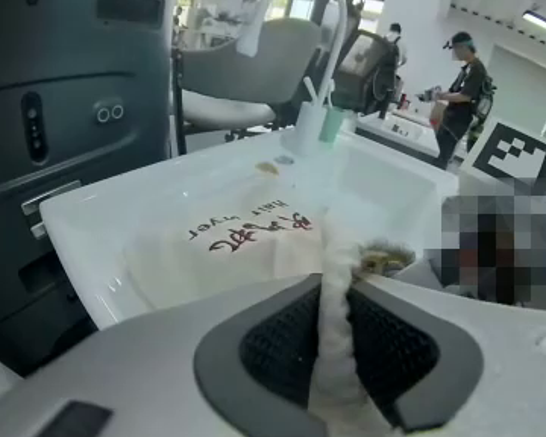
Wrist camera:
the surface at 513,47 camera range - 1.95 meters
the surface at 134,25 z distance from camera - 0.26 meters
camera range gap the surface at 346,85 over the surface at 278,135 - 0.97 meters
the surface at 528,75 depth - 2.04 meters
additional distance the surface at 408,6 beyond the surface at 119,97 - 2.29 meters
